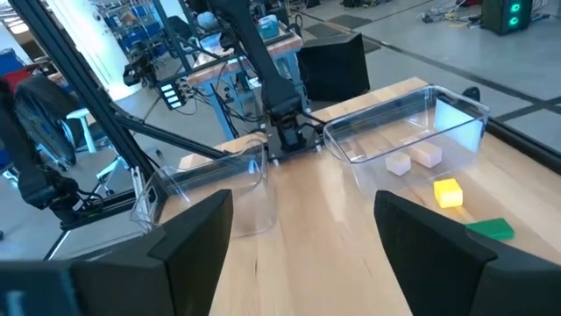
> With x increasing toward the image's left edge, which of the green block seen at <495, 228> or the tan block seen at <398, 161> has the larger x?
the tan block
> Which vertical line of a 3x3 composition grid lies closer to the yellow block seen at <449, 194>: right or left?
right
> Which way would a fan aimed from the green block seen at <495, 228> at the tan block seen at <398, 161> push the air, right or left as seen by the camera?
left
> In top-left-origin pixel coordinates, would checking whether the y of the green block seen at <495, 228> is below the y of the tan block seen at <398, 161> numerically return true?
no
